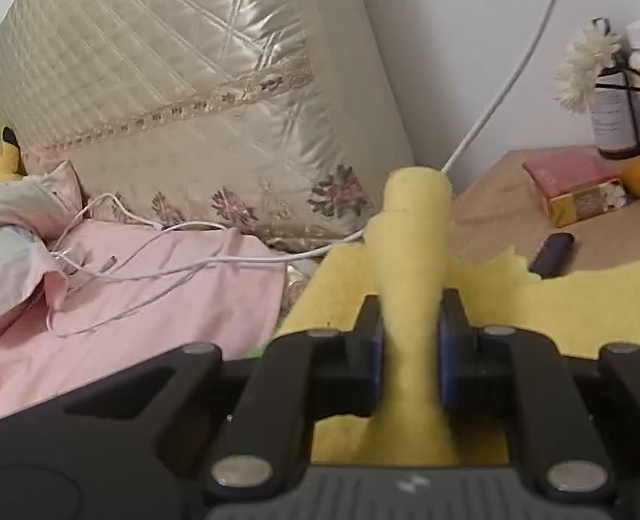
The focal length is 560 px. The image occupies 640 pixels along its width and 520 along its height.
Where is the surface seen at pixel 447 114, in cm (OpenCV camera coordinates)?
(13.0, -14.8, 55.9)

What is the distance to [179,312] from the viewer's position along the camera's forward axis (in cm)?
50.3

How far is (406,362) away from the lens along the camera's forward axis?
0.377 ft

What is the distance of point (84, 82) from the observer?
798 mm

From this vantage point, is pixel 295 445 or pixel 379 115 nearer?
pixel 295 445

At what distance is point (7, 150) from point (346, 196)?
1.151 meters

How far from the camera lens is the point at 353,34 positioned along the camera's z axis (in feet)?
1.722

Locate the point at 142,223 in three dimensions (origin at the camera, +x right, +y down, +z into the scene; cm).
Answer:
(-27.7, -5.0, 85.8)

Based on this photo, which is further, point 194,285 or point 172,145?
point 172,145

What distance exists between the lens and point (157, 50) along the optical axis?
60.8 centimetres

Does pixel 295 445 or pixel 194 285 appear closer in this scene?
pixel 295 445

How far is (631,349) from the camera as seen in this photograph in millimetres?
84

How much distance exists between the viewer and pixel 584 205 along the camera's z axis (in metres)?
0.351

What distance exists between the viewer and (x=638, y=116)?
390mm

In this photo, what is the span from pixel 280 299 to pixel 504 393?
1.394 ft

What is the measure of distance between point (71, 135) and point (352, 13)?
63.8 centimetres

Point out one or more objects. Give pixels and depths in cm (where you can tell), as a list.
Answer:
- folded yellow cloth (416, 263): 13.8 cm
- white charging cable (544, 27)
- red box (574, 186): 35.4 cm
- bed (43, 293): 61.2 cm

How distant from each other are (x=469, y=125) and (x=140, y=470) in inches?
21.28
